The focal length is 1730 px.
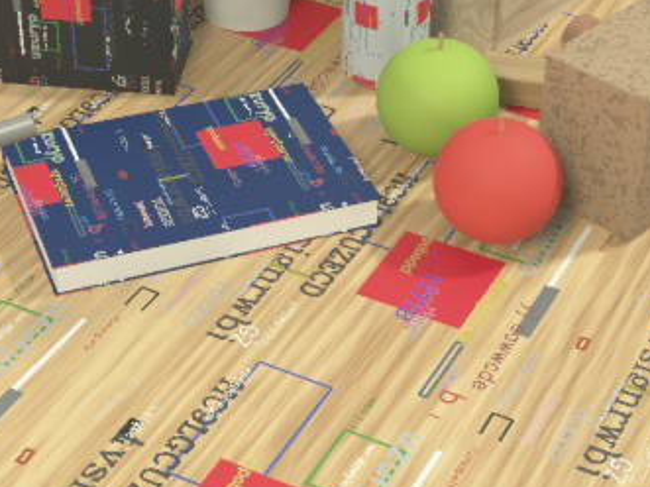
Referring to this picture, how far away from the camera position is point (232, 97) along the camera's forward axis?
3.333 ft

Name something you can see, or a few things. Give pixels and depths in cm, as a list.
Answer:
- block (517, 77): 103.7 cm
- box (79, 14): 102.2 cm

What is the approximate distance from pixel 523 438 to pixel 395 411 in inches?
2.45

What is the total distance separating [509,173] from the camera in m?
0.896

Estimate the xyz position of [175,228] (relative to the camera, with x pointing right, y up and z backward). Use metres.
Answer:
(-0.079, 0.008, -0.914)

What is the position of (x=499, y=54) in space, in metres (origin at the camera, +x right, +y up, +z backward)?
(0.107, 0.117, -1.059)

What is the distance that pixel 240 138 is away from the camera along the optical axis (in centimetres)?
98.2

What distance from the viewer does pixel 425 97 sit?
960 millimetres

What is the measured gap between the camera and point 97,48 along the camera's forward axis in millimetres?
1035

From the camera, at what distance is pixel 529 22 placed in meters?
1.108

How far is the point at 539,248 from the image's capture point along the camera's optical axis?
0.936 meters

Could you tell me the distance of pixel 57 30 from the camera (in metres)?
1.031
